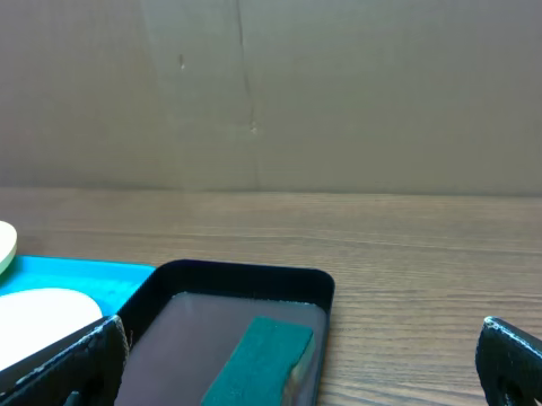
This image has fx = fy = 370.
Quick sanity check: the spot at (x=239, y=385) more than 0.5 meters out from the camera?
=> no
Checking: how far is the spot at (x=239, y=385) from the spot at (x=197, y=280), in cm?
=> 15.4 centimeters
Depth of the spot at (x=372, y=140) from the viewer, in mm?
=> 573 millimeters
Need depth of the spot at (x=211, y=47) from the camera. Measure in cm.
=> 56.6 centimeters
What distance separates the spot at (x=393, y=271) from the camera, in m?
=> 0.412 meters
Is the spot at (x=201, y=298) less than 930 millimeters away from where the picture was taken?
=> yes
